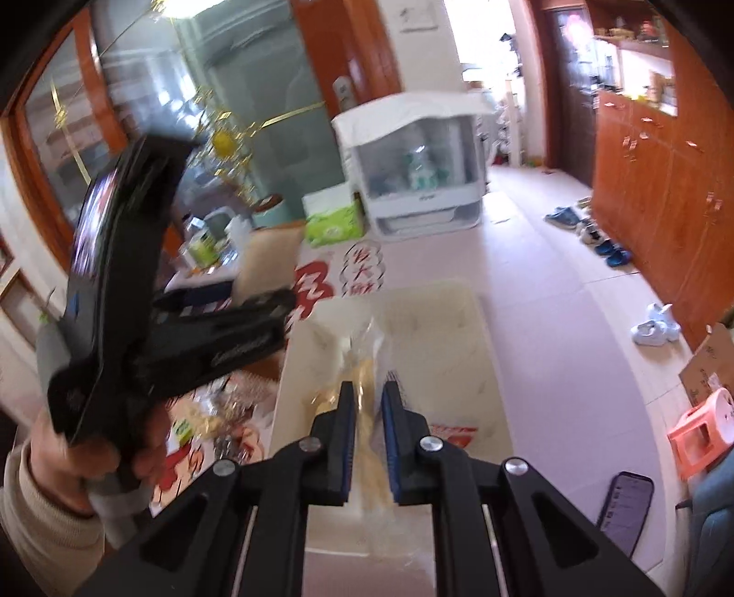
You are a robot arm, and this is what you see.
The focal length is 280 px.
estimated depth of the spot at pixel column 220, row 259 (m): 0.75
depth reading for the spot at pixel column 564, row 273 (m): 0.42
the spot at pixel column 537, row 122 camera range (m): 2.03
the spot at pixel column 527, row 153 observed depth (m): 2.37
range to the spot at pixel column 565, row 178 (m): 2.08
